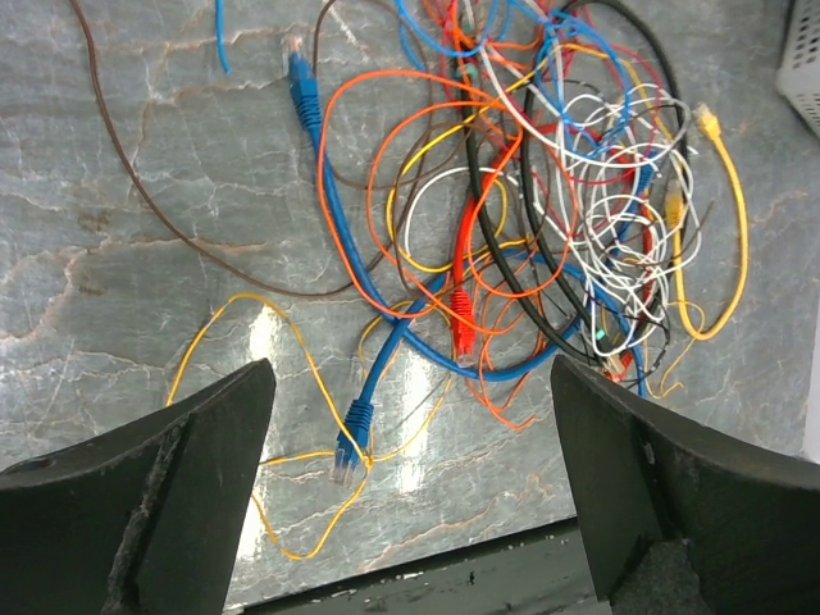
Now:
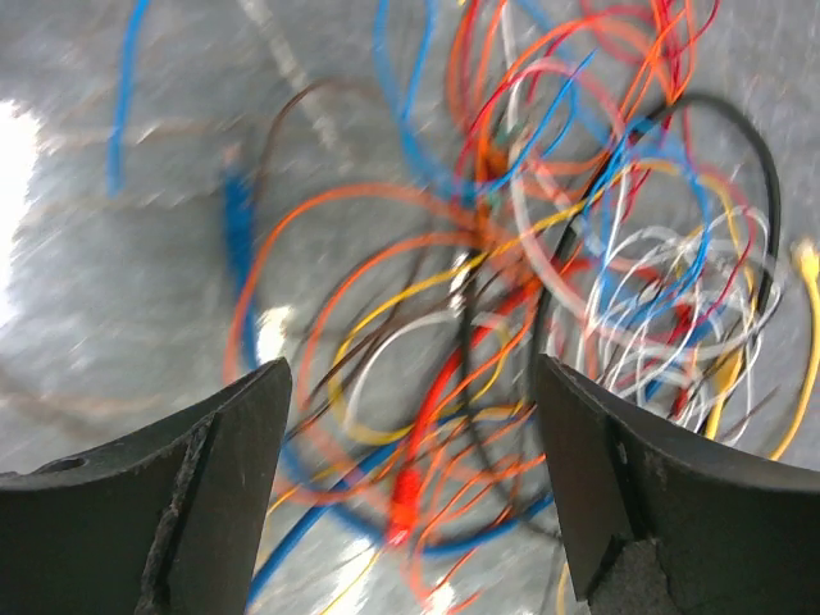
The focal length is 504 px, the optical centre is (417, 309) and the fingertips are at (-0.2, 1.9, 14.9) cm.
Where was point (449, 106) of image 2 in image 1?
[426, 10]
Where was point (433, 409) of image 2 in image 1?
[465, 247]
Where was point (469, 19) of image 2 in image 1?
out of view
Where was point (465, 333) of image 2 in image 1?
[475, 183]
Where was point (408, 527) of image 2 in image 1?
[469, 350]
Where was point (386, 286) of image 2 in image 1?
[410, 147]
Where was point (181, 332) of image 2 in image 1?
[278, 185]
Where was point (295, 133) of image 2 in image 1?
[330, 34]
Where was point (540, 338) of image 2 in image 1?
[528, 188]
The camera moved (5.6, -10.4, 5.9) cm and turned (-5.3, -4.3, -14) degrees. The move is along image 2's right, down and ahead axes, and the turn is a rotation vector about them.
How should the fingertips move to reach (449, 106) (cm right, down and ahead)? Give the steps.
Match in image 1: (426, 10)
Lens distortion: small
With the camera's turn undone = (426, 10) rotated by (5.3, 4.3, 14) degrees = (549, -43)
Parallax in y = -43 - 106 = -149 px
Pixels from centre = -43 - 309 = -352 px
Depth = (focal length * move down - pixels from centre * move ahead) / parallax = (504 * (-10.4) - (-352) * 5.9) / (-149) = (-5241.6 - (-2076.8)) / (-149) = -3164.8 / (-149) = 21.2 cm
Right of the camera = (x - centre x) * depth / focal length = (449 - 417) * 21.2 / 504 = 1.3 cm
Down from the camera = (y - centre y) * depth / focal length = (106 - 309) * 21.2 / 504 = -8.5 cm
From the fingertips = (right, down, depth) - fingertips = (1.3, -8.5, 21.2) - (-0.2, 1.9, 14.9) = (1.5, -10.4, 6.3) cm
Would the fingertips close on that exact spot? no
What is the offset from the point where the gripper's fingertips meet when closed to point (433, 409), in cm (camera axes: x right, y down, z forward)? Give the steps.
Match in image 1: (465, 247)
Lens distortion: small
With the camera's turn undone = (465, 247) rotated by (5.3, 4.3, 14) degrees = (524, 217)
Parallax in y = 217 - 409 = -192 px
Pixels from centre = 217 - 309 = -92 px
Depth = (focal length * move down - pixels from centre * move ahead) / parallax = (504 * (-10.4) - (-92) * 5.9) / (-192) = (-5241.6 - (-542.8)) / (-192) = -4698.8 / (-192) = 24.5 cm
Right of the camera = (x - centre x) * depth / focal length = (433 - 417) * 24.5 / 504 = 0.8 cm
Down from the camera = (y - centre y) * depth / focal length = (409 - 309) * 24.5 / 504 = 4.9 cm
From the fingertips = (right, down, depth) - fingertips = (0.8, 4.9, 24.5) - (-0.2, 1.9, 14.9) = (1.0, 3.0, 9.6) cm
Would the fingertips close on that exact spot? no
